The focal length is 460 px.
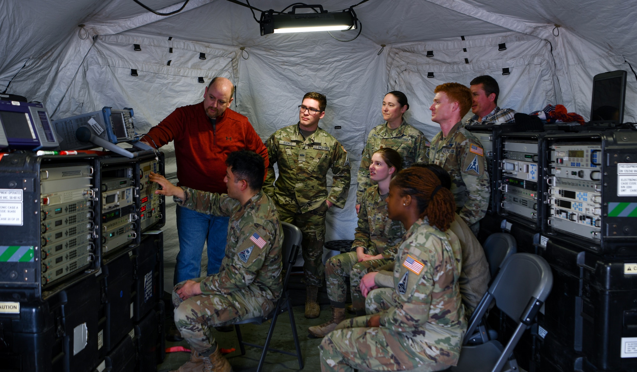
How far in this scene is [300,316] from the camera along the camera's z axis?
159 inches

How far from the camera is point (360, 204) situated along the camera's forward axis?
362cm

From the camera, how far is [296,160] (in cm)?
421

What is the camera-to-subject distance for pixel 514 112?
3711 millimetres

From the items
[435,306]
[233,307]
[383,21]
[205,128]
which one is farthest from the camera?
[383,21]

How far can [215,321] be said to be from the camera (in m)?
2.59

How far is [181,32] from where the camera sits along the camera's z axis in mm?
4137

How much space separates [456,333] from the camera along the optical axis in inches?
79.7

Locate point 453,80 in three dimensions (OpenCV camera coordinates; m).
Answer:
(1.31, -1.03, 4.43)

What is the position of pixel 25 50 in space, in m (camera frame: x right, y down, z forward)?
(-1.94, -0.89, 3.01)

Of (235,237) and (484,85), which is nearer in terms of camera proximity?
(235,237)

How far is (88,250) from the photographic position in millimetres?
2170

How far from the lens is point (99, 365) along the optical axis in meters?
2.27

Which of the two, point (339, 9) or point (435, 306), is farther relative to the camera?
point (339, 9)

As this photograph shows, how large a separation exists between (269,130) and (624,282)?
346 cm

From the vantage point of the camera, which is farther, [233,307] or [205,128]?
[205,128]

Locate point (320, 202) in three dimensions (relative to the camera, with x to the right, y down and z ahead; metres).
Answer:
(0.02, 0.15, 4.20)

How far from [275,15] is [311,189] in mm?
1551

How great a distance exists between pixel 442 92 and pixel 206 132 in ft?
5.84

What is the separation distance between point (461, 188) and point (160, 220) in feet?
6.99

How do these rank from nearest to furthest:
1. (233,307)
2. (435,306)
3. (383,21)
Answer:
(435,306) → (233,307) → (383,21)

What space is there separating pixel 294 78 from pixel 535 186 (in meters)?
2.74

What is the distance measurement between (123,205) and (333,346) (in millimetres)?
1401
